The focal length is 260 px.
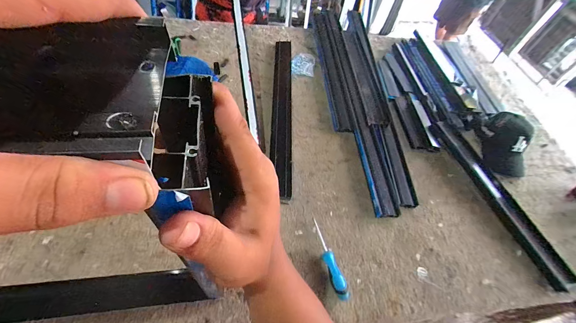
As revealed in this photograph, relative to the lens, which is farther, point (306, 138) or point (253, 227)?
point (306, 138)

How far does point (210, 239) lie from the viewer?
127 mm

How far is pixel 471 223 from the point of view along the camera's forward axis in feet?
2.530

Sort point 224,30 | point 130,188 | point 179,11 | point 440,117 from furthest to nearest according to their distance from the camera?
point 179,11 > point 224,30 > point 440,117 > point 130,188

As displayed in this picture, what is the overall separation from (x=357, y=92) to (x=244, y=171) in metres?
0.936

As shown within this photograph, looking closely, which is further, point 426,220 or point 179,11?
point 179,11

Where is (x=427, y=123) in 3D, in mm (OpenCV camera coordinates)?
(504, -138, 942)

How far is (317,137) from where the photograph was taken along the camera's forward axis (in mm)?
890

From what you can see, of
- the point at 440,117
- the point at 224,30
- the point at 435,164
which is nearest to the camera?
the point at 435,164

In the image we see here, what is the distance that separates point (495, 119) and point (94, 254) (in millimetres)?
1298

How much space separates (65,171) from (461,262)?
0.863 metres

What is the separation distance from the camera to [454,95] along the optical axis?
3.310 ft

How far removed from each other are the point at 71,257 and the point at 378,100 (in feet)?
3.364

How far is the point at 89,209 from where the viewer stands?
0.080 metres

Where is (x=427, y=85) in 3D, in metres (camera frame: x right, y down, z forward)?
(0.562, -0.307, 1.050)

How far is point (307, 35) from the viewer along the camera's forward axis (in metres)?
1.221

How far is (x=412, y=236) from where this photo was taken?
0.731 metres

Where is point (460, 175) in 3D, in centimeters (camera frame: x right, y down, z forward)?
(53.9, 4.3, 81.4)

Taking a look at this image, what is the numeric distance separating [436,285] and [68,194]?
79.0 cm

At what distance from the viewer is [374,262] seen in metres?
0.677

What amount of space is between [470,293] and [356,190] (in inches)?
15.13

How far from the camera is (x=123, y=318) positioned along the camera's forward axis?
21.12 inches

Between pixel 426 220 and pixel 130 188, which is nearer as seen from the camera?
pixel 130 188
